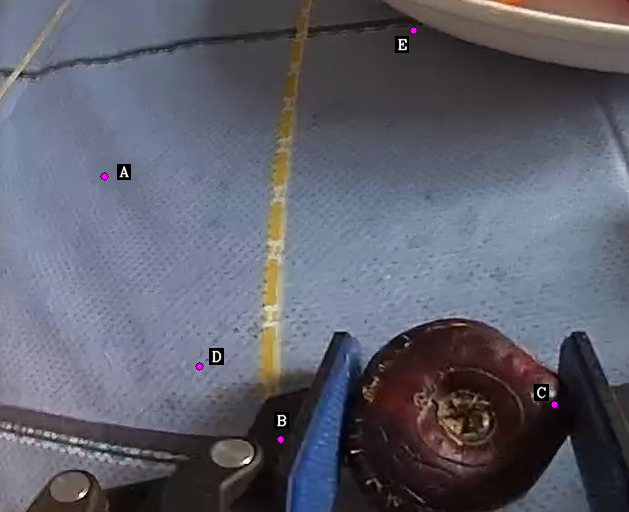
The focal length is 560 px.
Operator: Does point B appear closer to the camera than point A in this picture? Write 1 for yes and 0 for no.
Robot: 1
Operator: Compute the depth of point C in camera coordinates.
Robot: 9.7 cm.
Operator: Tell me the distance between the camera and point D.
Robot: 14.1 cm.
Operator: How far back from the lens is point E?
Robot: 20.6 cm.
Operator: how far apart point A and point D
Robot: 8.7 cm.
